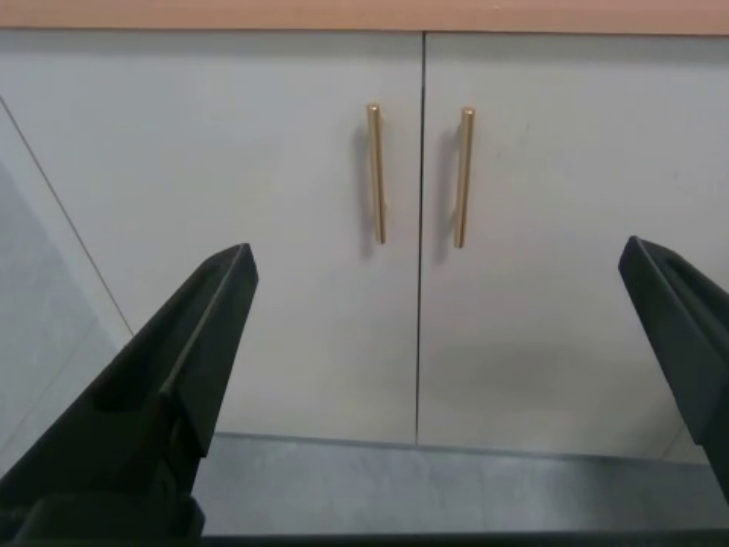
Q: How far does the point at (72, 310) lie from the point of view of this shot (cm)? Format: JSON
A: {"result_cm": 65.0}
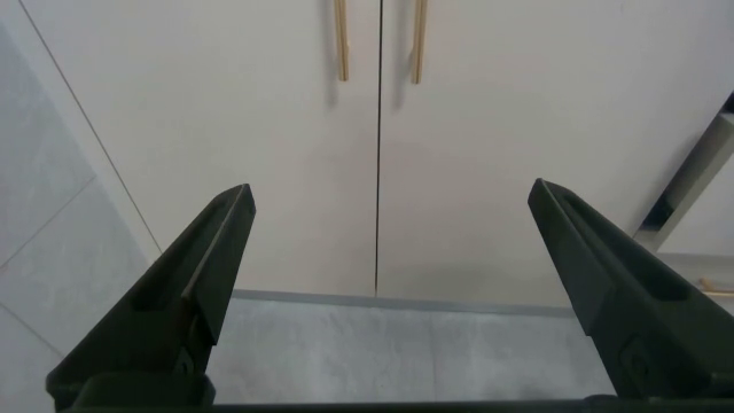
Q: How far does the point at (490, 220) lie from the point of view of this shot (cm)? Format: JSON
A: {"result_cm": 55.4}
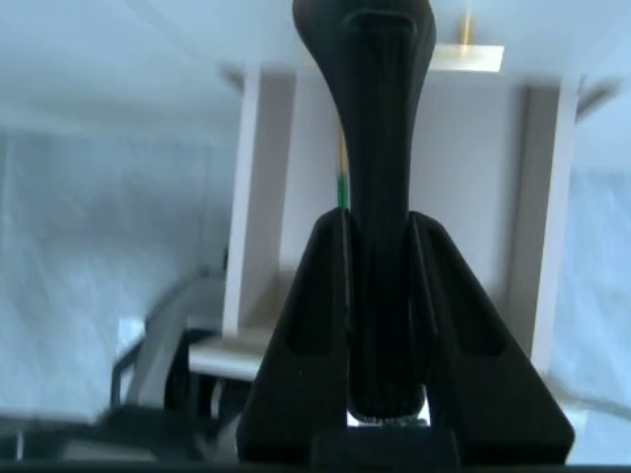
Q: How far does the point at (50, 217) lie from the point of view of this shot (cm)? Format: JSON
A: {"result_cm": 115.4}
